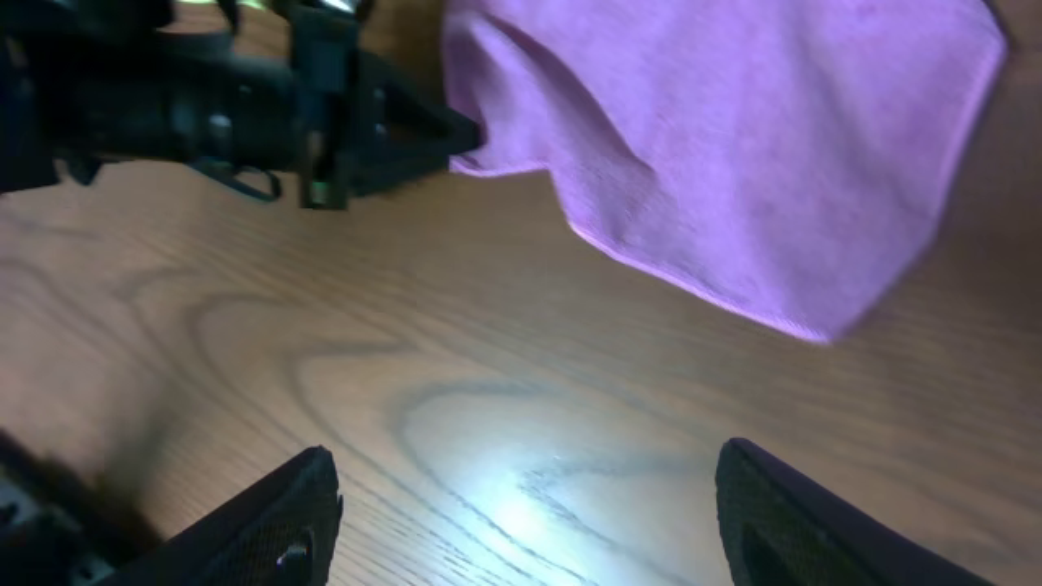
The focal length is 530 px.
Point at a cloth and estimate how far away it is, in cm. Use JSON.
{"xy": [743, 129], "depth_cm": 25.6}
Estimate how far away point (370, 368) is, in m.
0.326
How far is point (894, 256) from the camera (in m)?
0.222
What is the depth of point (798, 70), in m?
0.249
